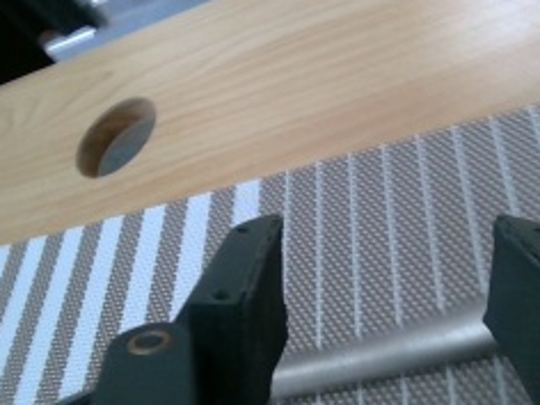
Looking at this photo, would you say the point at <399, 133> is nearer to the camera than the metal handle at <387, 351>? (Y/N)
N.
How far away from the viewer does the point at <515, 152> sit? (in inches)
~5.9 in.
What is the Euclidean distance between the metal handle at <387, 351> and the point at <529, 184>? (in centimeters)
~6.6 cm.
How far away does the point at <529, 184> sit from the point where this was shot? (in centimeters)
~14.2 cm.
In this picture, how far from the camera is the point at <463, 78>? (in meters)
~0.175 m.
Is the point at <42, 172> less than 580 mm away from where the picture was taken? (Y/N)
Y.
